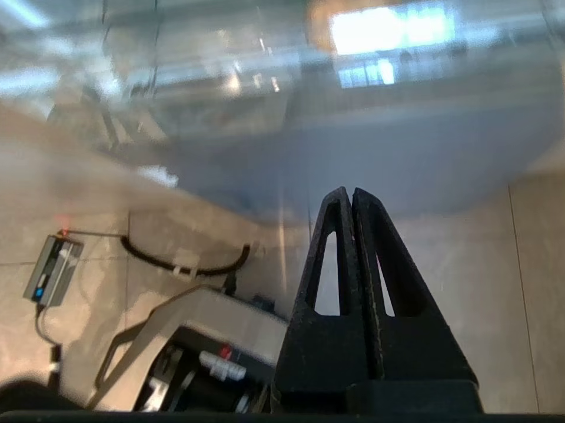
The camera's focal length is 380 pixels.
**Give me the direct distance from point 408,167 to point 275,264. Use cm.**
66.0 cm

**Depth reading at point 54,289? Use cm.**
137.9 cm

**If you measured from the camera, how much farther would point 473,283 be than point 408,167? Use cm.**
37.0 cm

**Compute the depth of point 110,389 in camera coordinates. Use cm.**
103.6 cm

